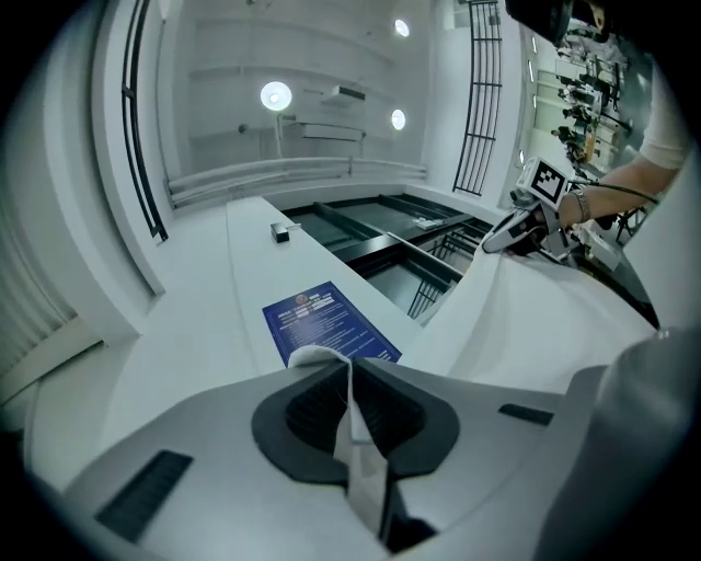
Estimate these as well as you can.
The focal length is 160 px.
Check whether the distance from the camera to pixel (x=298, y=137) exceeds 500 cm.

no

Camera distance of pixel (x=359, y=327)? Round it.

54 cm

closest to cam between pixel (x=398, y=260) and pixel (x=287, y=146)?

pixel (x=398, y=260)

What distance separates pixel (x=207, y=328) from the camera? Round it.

50 cm

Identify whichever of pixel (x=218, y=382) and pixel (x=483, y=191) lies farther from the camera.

pixel (x=483, y=191)

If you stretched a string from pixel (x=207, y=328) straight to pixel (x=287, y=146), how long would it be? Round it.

377 cm

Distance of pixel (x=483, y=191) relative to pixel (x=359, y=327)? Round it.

534 cm

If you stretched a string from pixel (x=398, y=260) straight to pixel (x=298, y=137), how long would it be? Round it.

336 cm

